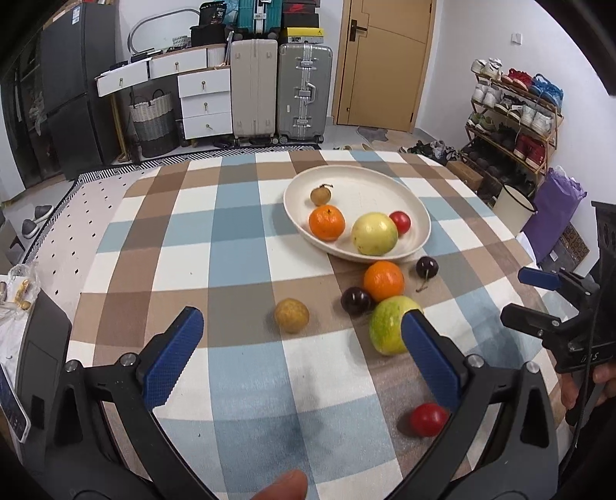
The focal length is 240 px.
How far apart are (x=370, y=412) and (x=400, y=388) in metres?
0.040

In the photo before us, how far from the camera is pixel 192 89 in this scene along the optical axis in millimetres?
1387

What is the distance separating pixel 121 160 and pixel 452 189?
7.994 feet

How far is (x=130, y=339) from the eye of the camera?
19.9cm

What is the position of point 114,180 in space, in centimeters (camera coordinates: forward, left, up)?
(142.5, 150.9, 49.4)

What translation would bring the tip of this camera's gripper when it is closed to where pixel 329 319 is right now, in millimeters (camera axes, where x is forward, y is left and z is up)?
(116, -30, -50)

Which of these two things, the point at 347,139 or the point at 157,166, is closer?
the point at 157,166

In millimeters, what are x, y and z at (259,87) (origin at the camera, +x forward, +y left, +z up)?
(1503, 316, 1166)

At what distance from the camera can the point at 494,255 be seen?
333 mm

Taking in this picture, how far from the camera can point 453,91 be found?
1789 mm

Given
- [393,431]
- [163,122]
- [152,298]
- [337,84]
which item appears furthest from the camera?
[337,84]

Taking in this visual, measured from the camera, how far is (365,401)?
18.1 cm

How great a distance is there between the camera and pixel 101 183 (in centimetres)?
139.2

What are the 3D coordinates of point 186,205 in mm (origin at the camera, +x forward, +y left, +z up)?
(373, 198, 62)

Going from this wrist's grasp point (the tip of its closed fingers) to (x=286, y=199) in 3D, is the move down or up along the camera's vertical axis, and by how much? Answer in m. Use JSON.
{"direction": "up", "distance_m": 0.098}

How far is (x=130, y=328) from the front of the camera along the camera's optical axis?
0.681 ft

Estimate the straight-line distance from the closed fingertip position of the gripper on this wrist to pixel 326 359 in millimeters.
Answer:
119

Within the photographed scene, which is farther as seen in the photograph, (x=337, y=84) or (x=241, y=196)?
(x=337, y=84)

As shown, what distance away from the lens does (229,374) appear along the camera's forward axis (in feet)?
0.636

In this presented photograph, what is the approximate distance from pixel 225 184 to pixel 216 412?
375mm

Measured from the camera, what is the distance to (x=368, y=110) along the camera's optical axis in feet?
7.749

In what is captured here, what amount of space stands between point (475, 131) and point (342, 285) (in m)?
2.011

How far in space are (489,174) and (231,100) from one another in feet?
6.863

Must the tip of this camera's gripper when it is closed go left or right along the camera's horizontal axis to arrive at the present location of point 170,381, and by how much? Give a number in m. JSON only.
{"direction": "left", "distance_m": 0.050}

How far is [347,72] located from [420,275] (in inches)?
99.62

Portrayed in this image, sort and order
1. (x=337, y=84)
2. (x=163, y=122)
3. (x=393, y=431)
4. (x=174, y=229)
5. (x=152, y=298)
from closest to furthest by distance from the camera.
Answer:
(x=393, y=431), (x=152, y=298), (x=174, y=229), (x=163, y=122), (x=337, y=84)

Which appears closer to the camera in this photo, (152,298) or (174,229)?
(152,298)
